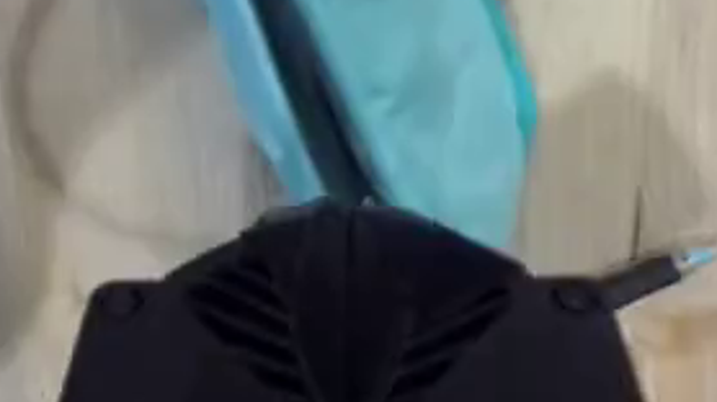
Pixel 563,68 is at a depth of 13 inches.
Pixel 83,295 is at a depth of 14 inches.
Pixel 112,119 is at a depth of 13 inches.
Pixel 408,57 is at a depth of 10 inches.
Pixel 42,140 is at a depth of 13 inches.
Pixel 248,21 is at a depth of 9 inches.
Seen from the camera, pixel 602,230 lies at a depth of 14 inches.
